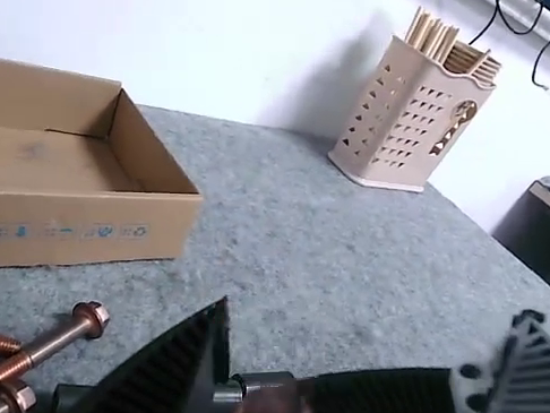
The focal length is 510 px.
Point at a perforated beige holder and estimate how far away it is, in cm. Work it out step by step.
Pixel: (413, 114)
Opposite edges: (374, 185), (442, 66)
Span in pixels = sqrt((442 - 374)^2 + (185 - 66)^2) = 137 px
Physical span: about 15.3 cm
Distance from the camera = focal length * physical span / span in pixels = 510 * 15.3 / 137 = 57.0 cm
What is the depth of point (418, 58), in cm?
55.6
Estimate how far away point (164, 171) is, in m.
0.358
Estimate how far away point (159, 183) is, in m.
0.363
